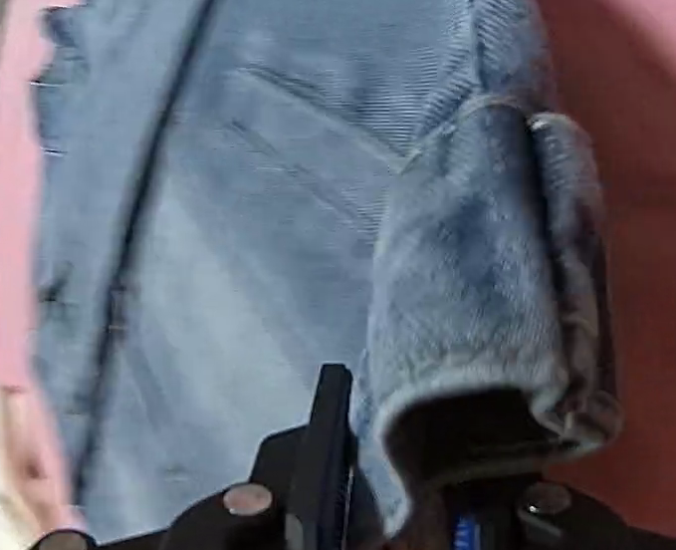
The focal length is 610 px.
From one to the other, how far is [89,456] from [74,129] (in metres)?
0.244

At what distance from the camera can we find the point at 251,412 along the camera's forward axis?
212 mm

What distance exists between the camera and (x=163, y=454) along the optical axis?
286mm

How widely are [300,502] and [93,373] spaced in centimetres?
34.4

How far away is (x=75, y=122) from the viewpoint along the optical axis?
423mm

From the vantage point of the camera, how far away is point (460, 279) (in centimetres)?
8.3

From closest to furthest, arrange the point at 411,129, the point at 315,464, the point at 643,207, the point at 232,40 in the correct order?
the point at 315,464 < the point at 643,207 < the point at 411,129 < the point at 232,40

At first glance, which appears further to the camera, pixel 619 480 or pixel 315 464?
pixel 619 480

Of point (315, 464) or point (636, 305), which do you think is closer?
point (315, 464)

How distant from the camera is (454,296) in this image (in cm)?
8.3

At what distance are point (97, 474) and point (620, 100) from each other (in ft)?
1.365

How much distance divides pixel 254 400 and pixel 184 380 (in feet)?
0.201

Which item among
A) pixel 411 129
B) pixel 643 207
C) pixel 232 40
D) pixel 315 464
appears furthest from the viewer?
pixel 232 40

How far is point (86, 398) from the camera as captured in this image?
15.73 inches

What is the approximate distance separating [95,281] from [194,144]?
0.160 meters

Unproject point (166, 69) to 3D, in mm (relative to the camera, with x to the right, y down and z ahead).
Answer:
(-82, -95, 270)

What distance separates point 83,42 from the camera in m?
0.427

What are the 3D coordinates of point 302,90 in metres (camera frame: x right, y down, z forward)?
(-0.012, -0.057, 0.184)

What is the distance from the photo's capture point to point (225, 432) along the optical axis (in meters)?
0.228

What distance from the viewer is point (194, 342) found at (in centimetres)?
24.6

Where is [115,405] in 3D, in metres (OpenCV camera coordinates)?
(-0.136, 0.080, 0.353)

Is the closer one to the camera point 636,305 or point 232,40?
point 636,305
